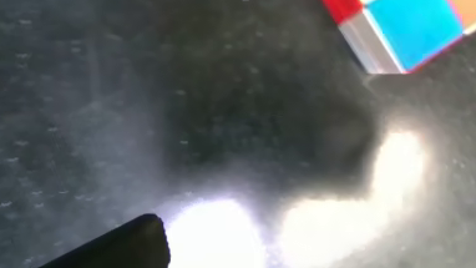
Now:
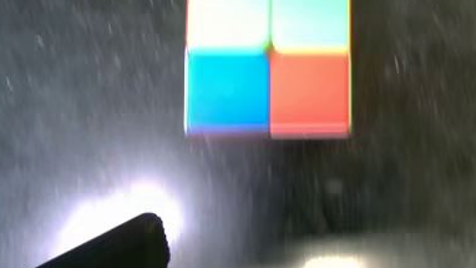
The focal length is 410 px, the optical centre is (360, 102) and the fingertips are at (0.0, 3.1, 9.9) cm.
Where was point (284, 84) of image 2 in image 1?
out of view
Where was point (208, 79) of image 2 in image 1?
[398, 19]
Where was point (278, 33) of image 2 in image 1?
out of view
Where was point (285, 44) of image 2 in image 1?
out of view
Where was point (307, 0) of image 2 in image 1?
out of view
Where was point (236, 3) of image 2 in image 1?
out of view
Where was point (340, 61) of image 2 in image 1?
out of view
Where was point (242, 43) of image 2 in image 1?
out of view
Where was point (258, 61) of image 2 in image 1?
out of view
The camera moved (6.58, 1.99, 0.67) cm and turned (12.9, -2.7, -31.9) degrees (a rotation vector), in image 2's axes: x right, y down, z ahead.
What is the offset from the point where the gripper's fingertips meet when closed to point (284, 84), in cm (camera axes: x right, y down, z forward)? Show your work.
Match in image 1: out of view, so can't triangulate
Depth ≈ 12.2 cm
Right of the camera = (x - centre x) × depth / focal length = (284 - 360) × 12.2 / 410 = -2.3 cm
Down from the camera = (y - centre y) × depth / focal length = (84 - 102) × 12.2 / 410 = -0.5 cm
From the fingertips = (right, down, depth) - fingertips = (-2.3, -0.5, 12.2) - (0.0, 3.1, 9.9) = (-2.3, -3.6, 2.3) cm
Between the fingers? no
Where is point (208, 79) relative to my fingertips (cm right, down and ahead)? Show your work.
Match in image 1: (398, 19)
Lens distortion: small
Without the rotation = (398, 19) rotated by (-12.9, 2.7, 31.9) degrees = (429, 145)
Parallax in x = 429 - 208 = 221 px
Pixels from centre = 429 - 360 = 69 px
Depth = (focal length × move right - pixels from centre × move ahead) / parallax = (410 × 6.58 - 69 × 0.67) / 221 = (2697.8 - 46.23) / 221 = 2651.57 / 221 = 12.0 cm
Right of the camera = (x - centre x) × depth / focal length = (208 - 360) × 12.0 / 410 = -4.4 cm
Down from the camera = (y - centre y) × depth / focal length = (79 - 102) × 12.0 / 410 = -0.7 cm
From the fingertips = (right, down, depth) - fingertips = (-4.4, -0.7, 12.0) - (0.0, 3.1, 9.9) = (-4.4, -3.8, 2.1) cm
Between the fingers? no
